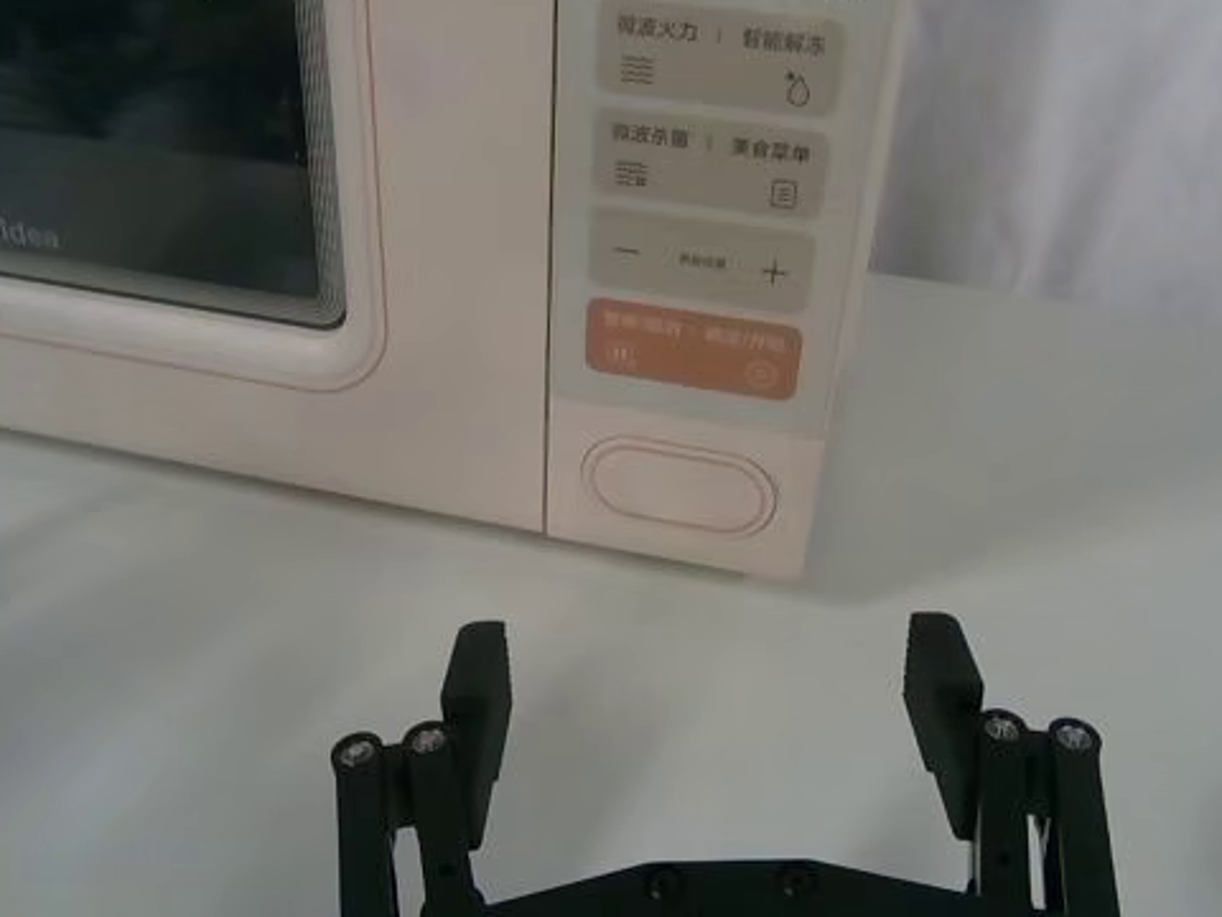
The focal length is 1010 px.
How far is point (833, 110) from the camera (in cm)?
23.8
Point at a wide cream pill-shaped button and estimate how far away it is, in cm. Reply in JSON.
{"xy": [681, 485], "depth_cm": 29.4}
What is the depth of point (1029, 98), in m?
0.571
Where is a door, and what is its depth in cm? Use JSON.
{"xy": [105, 80], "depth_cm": 27.9}
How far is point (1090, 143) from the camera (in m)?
0.573
